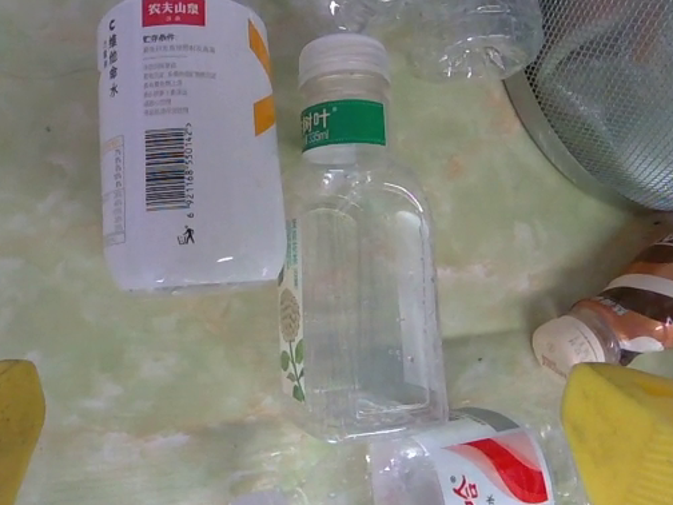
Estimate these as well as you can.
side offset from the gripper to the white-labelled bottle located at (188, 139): Left: 4 cm
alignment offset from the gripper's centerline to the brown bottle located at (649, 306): Right: 17 cm, down: 11 cm
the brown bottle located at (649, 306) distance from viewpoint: 26 cm
